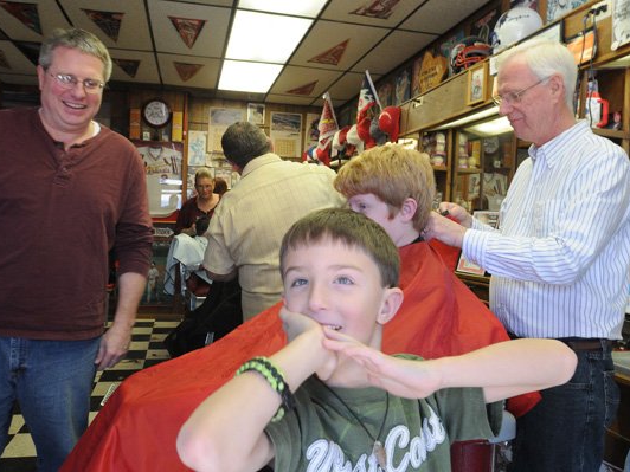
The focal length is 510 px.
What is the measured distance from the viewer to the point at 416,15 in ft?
13.5

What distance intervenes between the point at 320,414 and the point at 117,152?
120cm

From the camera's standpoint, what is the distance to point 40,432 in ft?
5.08

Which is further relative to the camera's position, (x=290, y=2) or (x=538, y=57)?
(x=290, y=2)

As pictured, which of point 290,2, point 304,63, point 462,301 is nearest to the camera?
point 462,301

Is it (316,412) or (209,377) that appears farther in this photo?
(209,377)

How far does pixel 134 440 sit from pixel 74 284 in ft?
2.28

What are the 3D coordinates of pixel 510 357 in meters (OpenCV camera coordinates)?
(0.35, 0.22, 0.93)

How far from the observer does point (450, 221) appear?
162cm

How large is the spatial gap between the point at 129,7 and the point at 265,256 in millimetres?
2910

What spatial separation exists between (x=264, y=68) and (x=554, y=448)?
4.94 m

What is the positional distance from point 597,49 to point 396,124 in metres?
2.23

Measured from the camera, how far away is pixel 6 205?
4.80 feet

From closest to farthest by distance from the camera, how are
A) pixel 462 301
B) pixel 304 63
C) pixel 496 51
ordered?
1. pixel 462 301
2. pixel 496 51
3. pixel 304 63

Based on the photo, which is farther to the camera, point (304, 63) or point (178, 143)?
point (178, 143)

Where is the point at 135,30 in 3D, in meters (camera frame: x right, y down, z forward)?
(-1.63, -1.87, 4.60)

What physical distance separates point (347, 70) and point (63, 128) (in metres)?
4.39

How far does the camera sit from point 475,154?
12.4 ft

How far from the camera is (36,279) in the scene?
1.48 metres

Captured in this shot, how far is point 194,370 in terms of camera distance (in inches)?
46.3

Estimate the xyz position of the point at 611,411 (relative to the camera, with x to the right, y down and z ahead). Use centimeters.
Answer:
(87, 52, 152)

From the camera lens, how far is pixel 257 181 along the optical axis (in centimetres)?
248

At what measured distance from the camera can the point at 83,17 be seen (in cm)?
434
